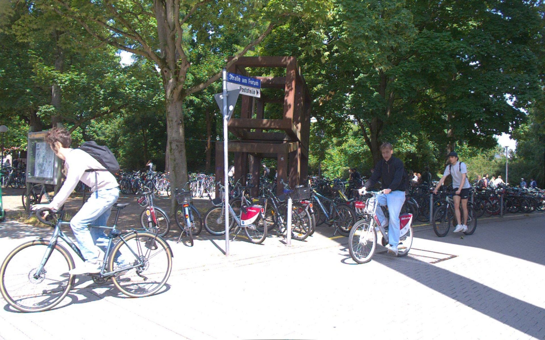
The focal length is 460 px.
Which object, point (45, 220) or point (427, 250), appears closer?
point (427, 250)

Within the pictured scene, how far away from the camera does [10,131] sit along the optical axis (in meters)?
40.8

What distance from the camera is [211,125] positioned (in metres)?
42.3

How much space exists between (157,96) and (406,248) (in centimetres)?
1336

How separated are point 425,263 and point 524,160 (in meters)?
44.7

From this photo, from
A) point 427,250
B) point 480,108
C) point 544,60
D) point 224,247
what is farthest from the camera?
point 544,60

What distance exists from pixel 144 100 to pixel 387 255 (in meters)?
13.6

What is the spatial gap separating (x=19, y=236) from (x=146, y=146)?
109 ft

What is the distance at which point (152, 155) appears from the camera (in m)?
43.9

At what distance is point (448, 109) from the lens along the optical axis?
14073mm

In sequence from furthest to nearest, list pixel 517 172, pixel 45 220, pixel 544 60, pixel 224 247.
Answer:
pixel 517 172
pixel 544 60
pixel 45 220
pixel 224 247

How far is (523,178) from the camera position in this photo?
3836 cm

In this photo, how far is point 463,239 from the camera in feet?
33.6

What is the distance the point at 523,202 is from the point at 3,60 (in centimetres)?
2255

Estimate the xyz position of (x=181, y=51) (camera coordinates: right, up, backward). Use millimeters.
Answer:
(-2005, 2312, -9625)

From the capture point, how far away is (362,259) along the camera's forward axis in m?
7.33

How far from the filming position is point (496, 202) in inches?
785

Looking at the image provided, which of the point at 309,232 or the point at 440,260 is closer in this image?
the point at 440,260

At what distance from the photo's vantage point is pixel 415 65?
1307cm

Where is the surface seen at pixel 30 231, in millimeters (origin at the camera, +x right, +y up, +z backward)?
(-5180, -1289, -9641)

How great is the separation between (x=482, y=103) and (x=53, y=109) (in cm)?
1526

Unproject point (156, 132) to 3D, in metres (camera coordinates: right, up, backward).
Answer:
(-10.29, 2.83, -39.31)

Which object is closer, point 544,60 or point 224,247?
point 224,247
